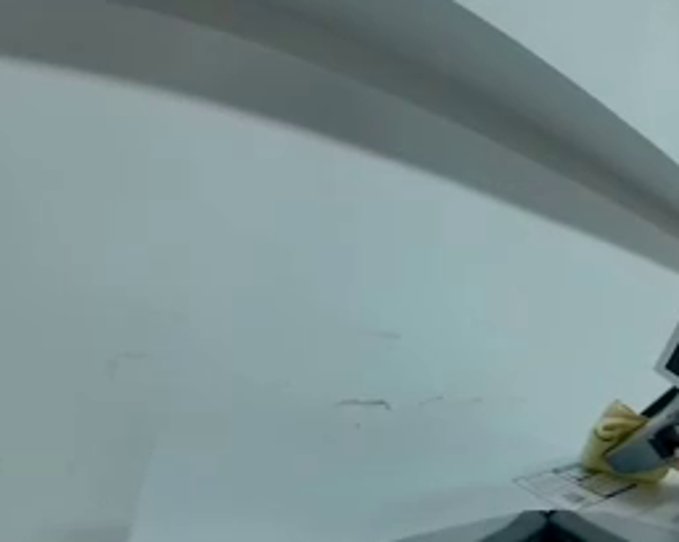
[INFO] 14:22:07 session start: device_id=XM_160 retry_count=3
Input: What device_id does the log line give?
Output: The device_id is XM_160.
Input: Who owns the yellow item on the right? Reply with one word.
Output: Unknown
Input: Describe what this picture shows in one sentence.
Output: A mostly blank, pale surface with a few dark scuff marks fills the view, with a grey curved band across the top and a yellow item beside a grey and black object at the lower right.
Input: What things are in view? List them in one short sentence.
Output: There is a pale scuffed surface, a grey curved band, a crumpled yellow item, a grey and black object, and a white sheet with dark printed lines.
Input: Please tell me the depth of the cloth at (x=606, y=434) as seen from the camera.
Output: 24.4 cm
